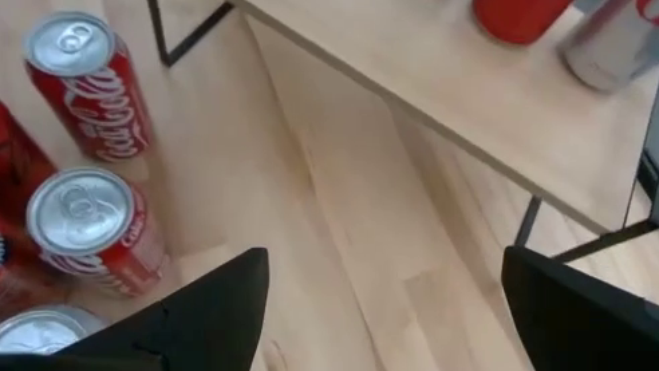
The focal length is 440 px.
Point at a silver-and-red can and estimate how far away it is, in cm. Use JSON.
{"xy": [78, 56], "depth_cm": 28.5}
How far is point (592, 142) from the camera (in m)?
0.332
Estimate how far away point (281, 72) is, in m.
0.463
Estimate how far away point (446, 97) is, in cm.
31.6
